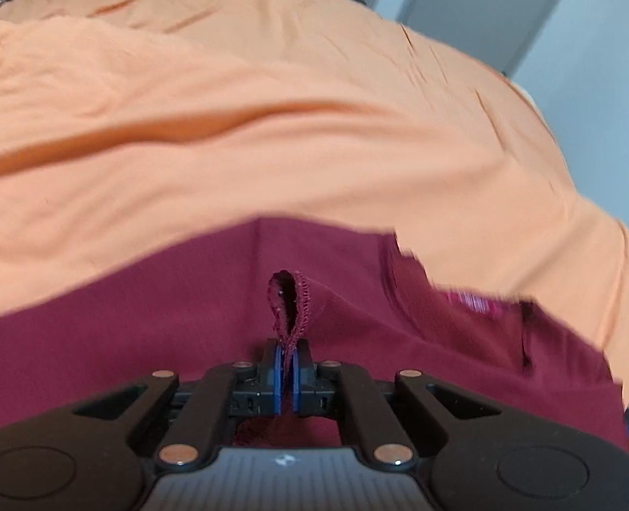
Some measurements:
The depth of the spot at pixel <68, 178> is 24.9 centimeters.
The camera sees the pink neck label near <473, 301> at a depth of 29.4 centimeters.
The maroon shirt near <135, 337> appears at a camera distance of 18.9 centimeters.
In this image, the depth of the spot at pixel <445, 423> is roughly 6.9 centimeters.
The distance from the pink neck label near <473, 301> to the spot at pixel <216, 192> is 23.3 centimeters.
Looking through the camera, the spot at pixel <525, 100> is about 106.7 centimeters away.
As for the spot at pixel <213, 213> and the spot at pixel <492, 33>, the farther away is the spot at pixel <492, 33>.
